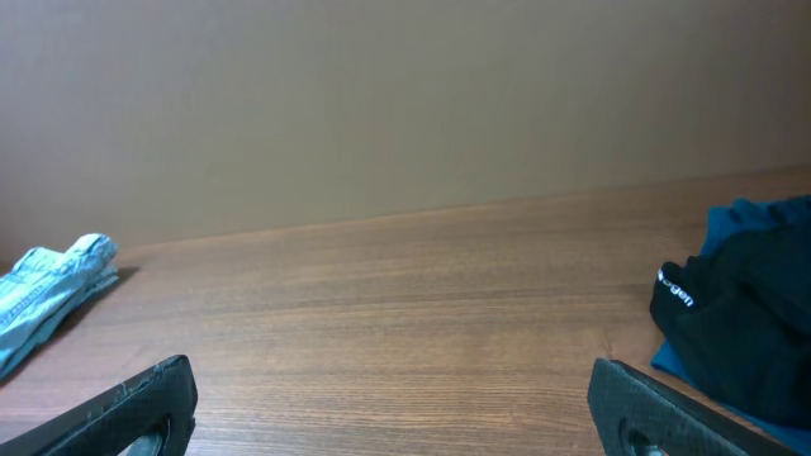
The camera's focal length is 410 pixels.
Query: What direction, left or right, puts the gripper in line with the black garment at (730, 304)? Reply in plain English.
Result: The answer is right.
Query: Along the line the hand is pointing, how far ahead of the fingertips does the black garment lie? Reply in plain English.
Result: Roughly 17.2 centimetres ahead of the tips.
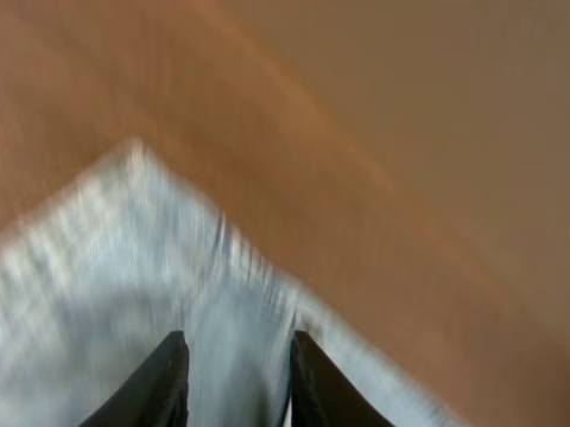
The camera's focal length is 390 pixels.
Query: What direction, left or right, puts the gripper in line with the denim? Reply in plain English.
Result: The answer is left.
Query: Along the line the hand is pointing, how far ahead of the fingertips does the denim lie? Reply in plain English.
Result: Roughly 0.8 centimetres ahead of the tips.
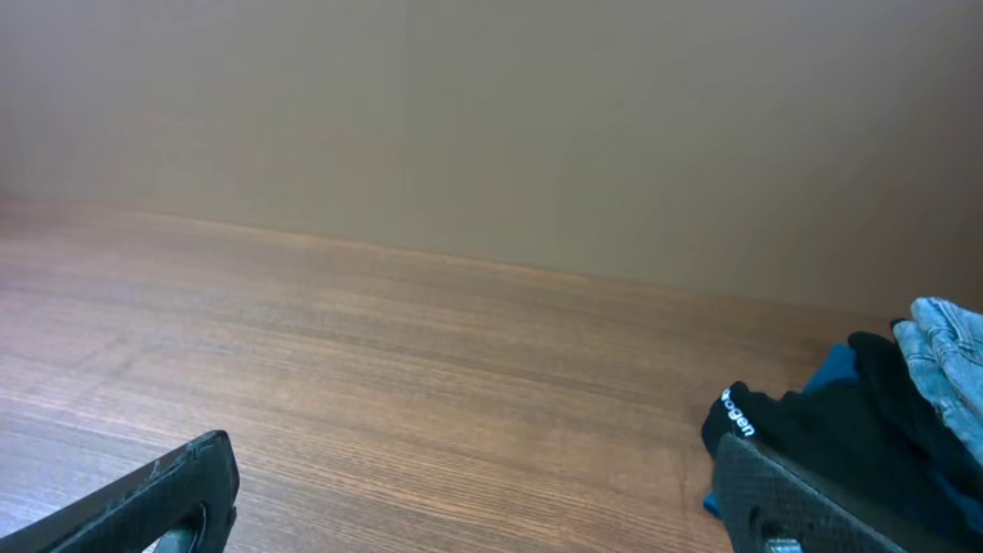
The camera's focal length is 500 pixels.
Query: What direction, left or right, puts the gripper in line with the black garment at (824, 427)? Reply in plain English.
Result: The answer is right.
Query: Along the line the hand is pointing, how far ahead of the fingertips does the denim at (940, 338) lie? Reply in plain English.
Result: Roughly 24.1 centimetres ahead of the tips.
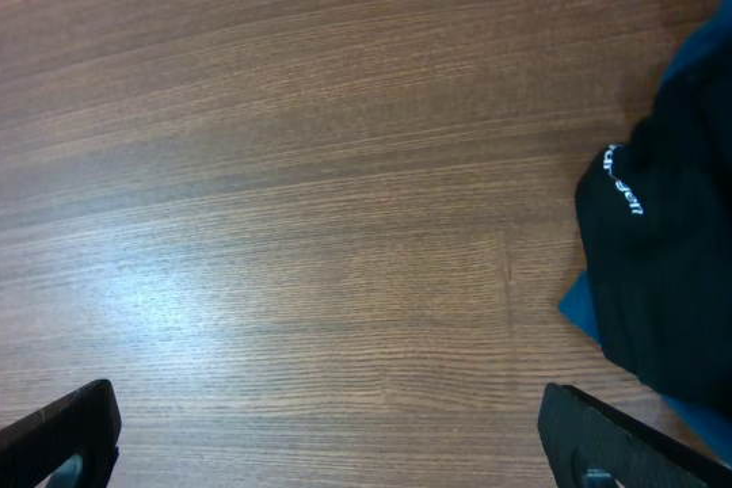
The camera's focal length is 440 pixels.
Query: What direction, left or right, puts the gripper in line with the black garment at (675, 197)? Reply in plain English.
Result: The answer is right.
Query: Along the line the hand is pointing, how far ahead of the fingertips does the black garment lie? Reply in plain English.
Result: Roughly 13.5 centimetres ahead of the tips.
